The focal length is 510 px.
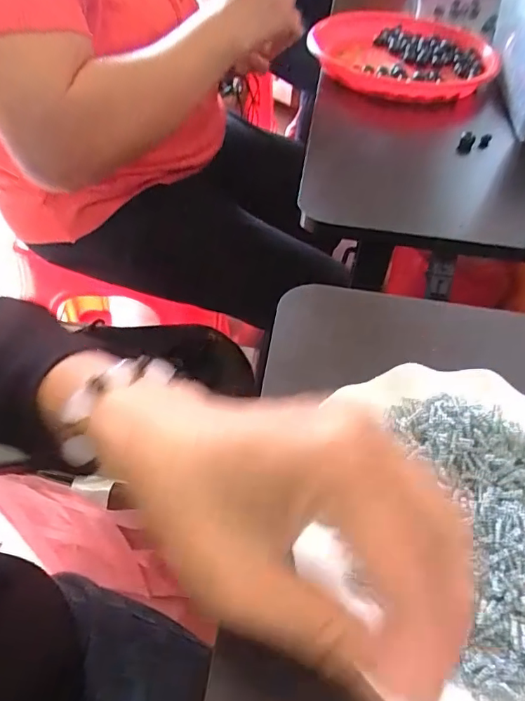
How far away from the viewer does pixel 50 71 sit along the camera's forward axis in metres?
0.508

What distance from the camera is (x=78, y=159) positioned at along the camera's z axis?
597 millimetres

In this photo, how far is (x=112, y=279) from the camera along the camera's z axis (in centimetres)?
80.6

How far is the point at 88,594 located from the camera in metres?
0.432

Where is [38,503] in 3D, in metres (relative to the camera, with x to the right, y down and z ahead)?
(-0.294, 0.202, 0.670)

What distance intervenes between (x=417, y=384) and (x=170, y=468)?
0.593ft

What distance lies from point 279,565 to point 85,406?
0.350 feet

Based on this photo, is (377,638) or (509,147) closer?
(377,638)

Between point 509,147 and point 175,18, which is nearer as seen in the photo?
point 509,147

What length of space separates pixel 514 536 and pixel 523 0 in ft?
2.565

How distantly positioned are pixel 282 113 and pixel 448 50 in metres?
1.681

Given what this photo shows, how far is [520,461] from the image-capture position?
0.270m

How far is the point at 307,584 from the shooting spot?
0.486 feet

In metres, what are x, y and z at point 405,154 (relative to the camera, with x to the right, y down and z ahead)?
(0.181, -0.248, 0.646)

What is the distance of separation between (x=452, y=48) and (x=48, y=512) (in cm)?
82.8

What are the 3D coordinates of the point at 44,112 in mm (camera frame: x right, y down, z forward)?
(-229, -250, 545)

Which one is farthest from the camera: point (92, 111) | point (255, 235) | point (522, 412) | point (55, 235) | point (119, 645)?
point (255, 235)

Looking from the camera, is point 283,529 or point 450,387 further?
point 450,387

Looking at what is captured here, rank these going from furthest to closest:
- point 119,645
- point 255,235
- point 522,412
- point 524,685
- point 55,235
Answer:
point 255,235
point 55,235
point 119,645
point 522,412
point 524,685

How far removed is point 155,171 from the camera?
0.688m

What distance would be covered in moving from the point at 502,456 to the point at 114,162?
53.6 cm

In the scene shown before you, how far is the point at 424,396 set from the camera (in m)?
0.300

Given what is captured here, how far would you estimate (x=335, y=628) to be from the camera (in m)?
0.146
